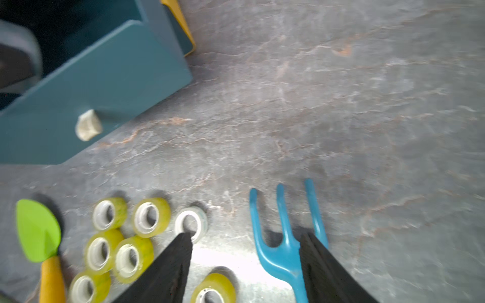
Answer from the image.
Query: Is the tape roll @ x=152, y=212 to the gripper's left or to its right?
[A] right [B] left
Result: B
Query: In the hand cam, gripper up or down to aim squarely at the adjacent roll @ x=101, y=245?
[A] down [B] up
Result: A
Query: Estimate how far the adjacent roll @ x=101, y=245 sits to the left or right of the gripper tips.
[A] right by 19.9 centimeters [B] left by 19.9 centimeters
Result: B
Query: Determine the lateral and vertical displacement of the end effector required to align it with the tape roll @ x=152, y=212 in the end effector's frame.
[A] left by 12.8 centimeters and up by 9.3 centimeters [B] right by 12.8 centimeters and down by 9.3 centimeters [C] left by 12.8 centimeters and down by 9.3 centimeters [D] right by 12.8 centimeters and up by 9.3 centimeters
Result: C
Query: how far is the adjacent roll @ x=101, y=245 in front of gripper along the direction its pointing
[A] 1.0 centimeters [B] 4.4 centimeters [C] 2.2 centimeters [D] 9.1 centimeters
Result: D
